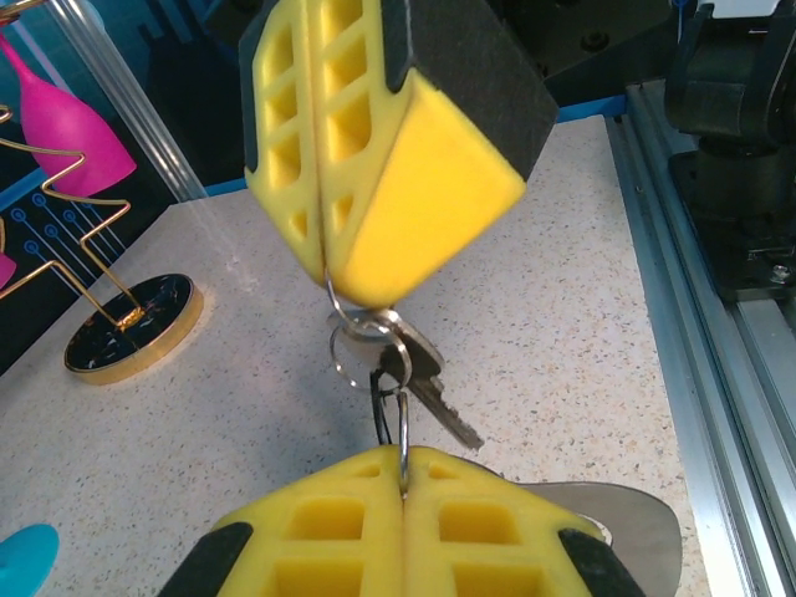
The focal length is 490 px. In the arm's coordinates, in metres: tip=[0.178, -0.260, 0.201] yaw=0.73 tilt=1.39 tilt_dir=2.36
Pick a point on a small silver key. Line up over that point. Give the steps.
Small silver key: at (374, 351)
Spot straight below the gripper: below the image
Error right in the image ≈ 0.002 m
Error up in the image ≈ 0.011 m
Image right, in the arm's axes = (cos(yaw), sin(yaw)) = (cos(0.73), sin(0.73)) = (0.745, 0.667)
Image up, in the arm's axes = (-sin(yaw), cos(yaw)) = (-0.667, 0.745)
Move = error right × image right + error up × image up = 0.002 × (0.745, 0.667) + 0.011 × (-0.667, 0.745) = (-0.006, 0.010) m
New position = tip + move = (0.178, -0.260) + (-0.006, 0.010) = (0.172, -0.250) m
Distance to move = √((-0.006)² + 0.010²) = 0.012 m
Already lined up (within 0.02 m)? 0.012 < 0.02, so yes
